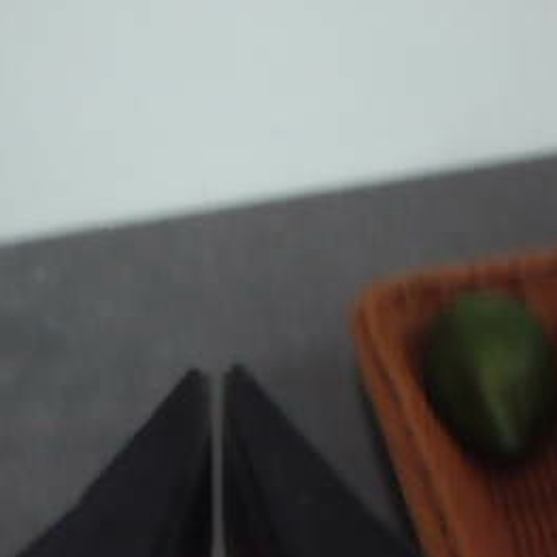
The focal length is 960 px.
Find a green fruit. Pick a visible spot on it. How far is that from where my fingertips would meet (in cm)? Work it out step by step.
Where the fingertips would meet: pixel (226, 397), depth ≈ 12.3 cm
Green fruit: pixel (494, 375), depth ≈ 39.2 cm
Ahead = object depth - fingertip depth = 39.2 - 12.3 = 26.9 cm
Right of the fingertips ≈ 11.1 cm
Down from the fingertips ≈ 5.6 cm
Distance = √(ahead² + right² + down²) = √(26.9² + 11.1² + 5.6²) = 29.6 cm
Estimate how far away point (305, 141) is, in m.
0.744
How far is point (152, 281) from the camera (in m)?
0.660
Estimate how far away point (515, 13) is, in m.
0.716
